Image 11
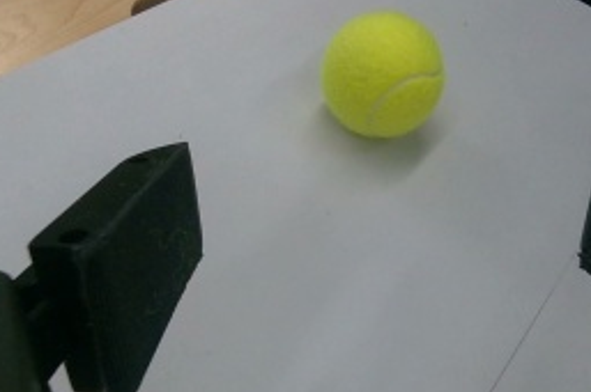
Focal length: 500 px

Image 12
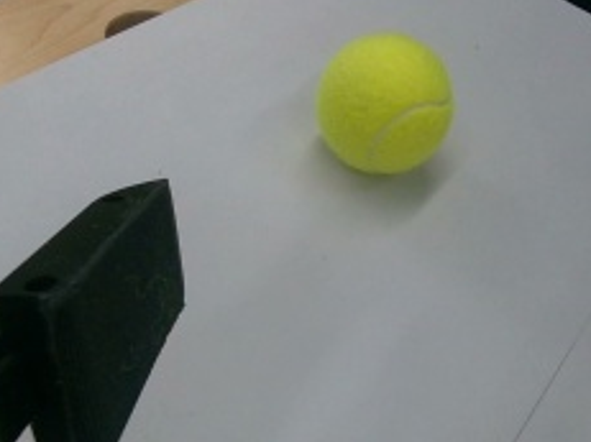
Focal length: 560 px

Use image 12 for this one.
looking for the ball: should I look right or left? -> Right
